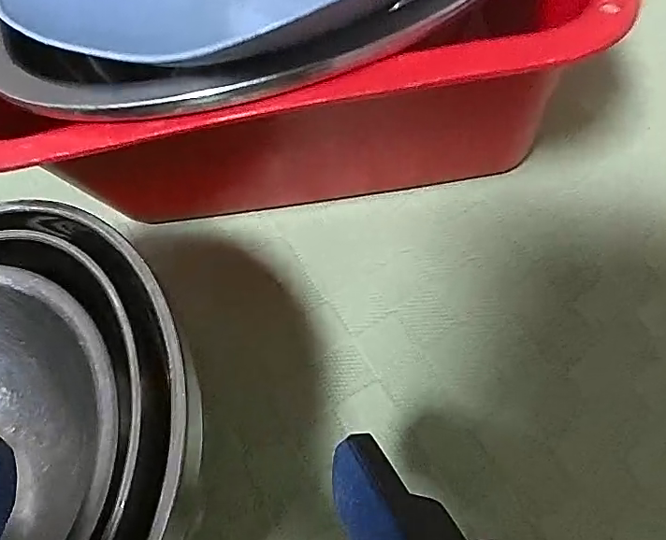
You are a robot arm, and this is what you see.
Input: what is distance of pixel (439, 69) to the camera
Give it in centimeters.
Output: 12.5
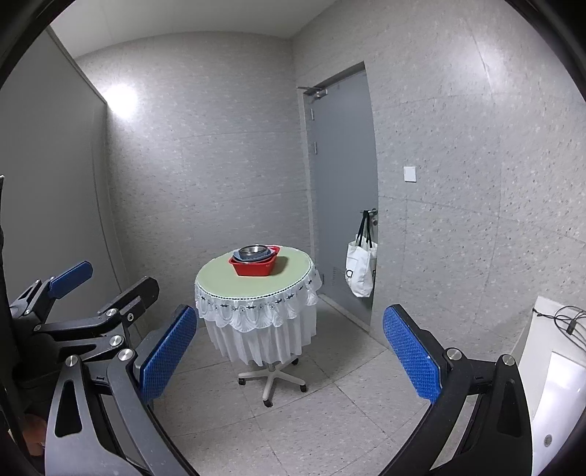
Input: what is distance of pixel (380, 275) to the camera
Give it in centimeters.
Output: 157.0
